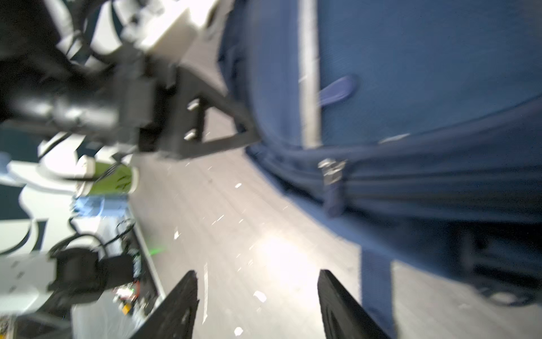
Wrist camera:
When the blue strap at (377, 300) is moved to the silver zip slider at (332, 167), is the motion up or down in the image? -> Up
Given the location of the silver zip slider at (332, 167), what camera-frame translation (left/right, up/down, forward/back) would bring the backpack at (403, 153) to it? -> Left: 30 millimetres; down: 7 millimetres; forward: 20 millimetres
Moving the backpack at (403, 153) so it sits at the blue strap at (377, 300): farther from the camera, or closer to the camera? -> Farther
